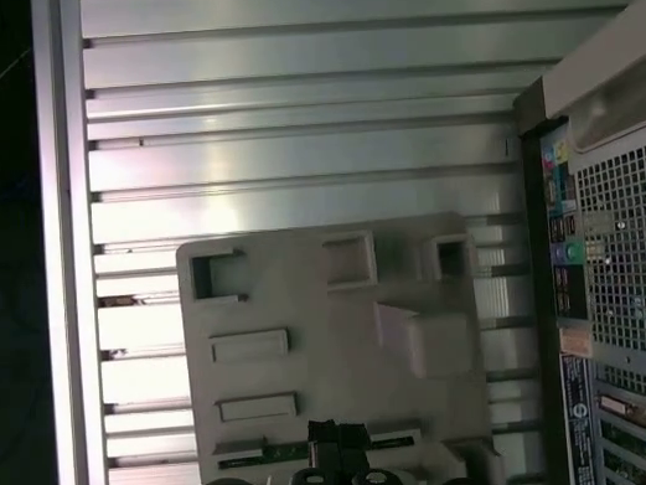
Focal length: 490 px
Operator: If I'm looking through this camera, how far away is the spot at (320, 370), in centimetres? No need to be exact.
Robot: 36 centimetres
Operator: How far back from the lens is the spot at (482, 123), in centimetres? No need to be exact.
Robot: 39 centimetres
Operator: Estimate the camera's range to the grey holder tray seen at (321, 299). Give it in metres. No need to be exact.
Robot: 0.36 metres
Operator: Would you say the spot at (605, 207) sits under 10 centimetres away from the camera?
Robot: No
